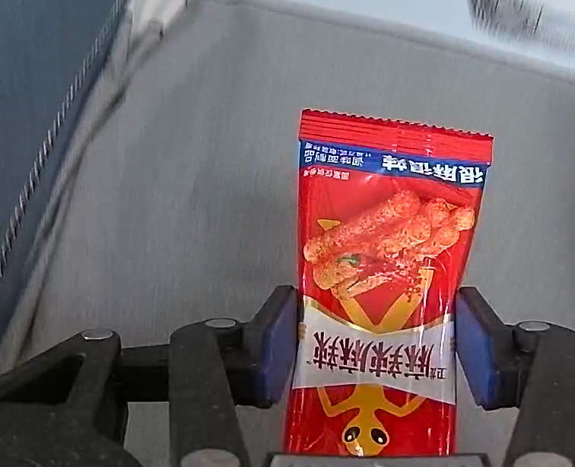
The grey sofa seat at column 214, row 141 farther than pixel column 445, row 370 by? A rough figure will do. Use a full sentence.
The range offset of the grey sofa seat at column 214, row 141 beyond pixel column 445, row 370 is 15 centimetres.
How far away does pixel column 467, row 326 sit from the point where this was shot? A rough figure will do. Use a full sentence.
From where the picture was taken, pixel column 467, row 326 is about 13 centimetres away.
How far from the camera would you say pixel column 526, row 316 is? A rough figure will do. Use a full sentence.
From the viewpoint of this photo, pixel column 526, row 316 is 26 centimetres away.
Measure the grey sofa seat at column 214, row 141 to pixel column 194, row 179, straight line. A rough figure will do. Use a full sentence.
The grey sofa seat at column 214, row 141 and pixel column 194, row 179 are 3 centimetres apart.
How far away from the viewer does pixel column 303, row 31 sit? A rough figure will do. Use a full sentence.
Measured from the camera, pixel column 303, row 31 is 35 centimetres away.
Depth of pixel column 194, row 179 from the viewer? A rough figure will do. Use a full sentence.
Pixel column 194, row 179 appears at a camera distance of 28 centimetres.
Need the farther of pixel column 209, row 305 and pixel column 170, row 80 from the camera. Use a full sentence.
Of the two, pixel column 209, row 305 and pixel column 170, row 80, the farther is pixel column 170, row 80.
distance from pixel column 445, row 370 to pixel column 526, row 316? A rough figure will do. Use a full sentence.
Between pixel column 445, row 370 and pixel column 526, row 316, the distance is 14 centimetres.
